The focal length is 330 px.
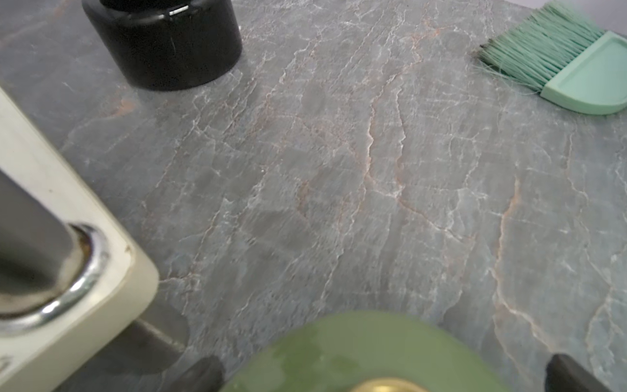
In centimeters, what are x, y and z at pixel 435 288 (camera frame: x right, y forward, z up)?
(6.0, 15.4, -4.2)

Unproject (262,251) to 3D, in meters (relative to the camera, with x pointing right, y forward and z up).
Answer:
(-0.024, 0.178, -0.027)

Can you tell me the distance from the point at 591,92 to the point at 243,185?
0.256m

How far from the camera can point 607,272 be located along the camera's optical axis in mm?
145

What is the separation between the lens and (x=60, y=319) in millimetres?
99

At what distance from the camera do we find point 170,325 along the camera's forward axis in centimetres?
14.6

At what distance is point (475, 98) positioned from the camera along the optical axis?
0.228 metres

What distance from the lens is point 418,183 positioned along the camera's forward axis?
7.50 inches

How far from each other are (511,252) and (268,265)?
12.6cm

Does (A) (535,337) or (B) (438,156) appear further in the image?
(B) (438,156)

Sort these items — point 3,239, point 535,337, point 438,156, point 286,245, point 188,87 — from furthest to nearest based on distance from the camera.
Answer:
point 188,87 → point 438,156 → point 286,245 → point 535,337 → point 3,239

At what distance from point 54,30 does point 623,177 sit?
454 mm

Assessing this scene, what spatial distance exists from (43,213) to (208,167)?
0.119 m

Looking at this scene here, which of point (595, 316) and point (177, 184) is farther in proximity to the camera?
point (177, 184)

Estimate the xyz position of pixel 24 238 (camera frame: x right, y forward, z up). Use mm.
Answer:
(-65, 91, -9)

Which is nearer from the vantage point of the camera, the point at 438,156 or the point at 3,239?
the point at 3,239

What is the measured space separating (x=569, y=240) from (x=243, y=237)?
176 millimetres

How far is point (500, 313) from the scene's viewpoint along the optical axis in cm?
14.2

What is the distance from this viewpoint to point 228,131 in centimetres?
23.3

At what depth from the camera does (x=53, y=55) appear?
30.1 centimetres

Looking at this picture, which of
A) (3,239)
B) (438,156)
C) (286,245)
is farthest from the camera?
(438,156)

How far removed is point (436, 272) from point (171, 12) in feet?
0.726

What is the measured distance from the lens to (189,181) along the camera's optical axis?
21.0 centimetres
